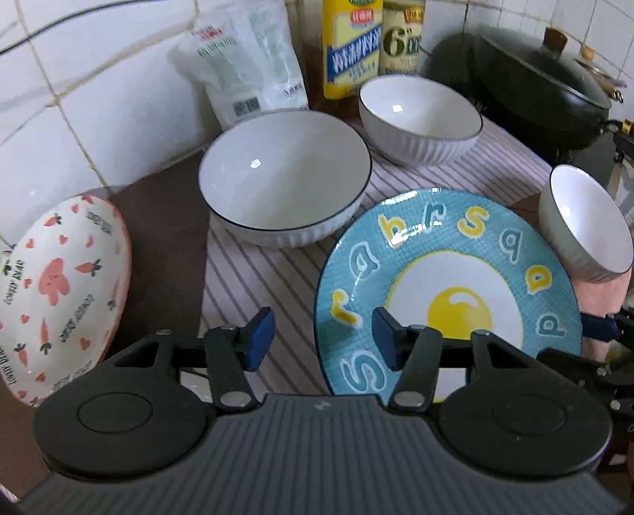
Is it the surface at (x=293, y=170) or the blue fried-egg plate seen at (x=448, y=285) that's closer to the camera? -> blue fried-egg plate seen at (x=448, y=285)
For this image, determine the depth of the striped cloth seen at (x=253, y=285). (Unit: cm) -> 20.9
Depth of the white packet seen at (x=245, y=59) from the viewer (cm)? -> 22.5
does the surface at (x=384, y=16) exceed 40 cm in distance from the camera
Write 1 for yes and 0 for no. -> 0
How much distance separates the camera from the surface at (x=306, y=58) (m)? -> 0.270
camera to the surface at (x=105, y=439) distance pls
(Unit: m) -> 0.037
